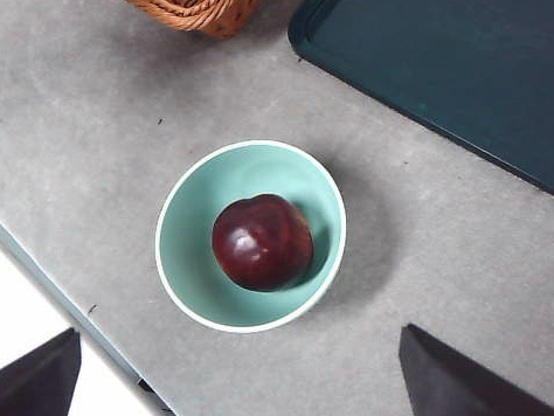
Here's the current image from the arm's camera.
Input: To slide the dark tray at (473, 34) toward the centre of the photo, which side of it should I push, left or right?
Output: Right.
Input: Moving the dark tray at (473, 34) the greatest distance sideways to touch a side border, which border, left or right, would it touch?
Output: Left.
